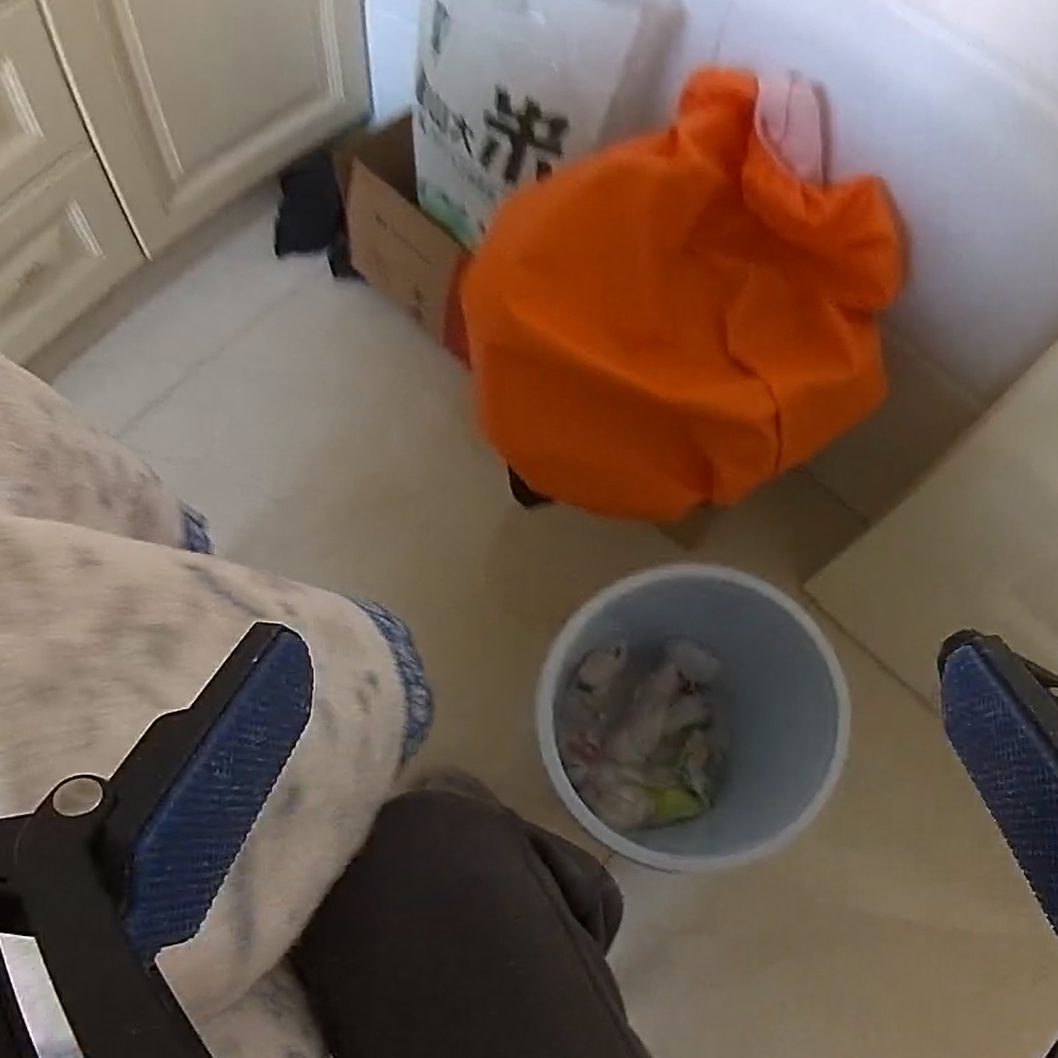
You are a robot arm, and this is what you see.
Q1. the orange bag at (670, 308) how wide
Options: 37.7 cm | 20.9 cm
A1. 37.7 cm

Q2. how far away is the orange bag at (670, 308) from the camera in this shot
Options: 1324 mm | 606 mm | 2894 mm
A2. 606 mm

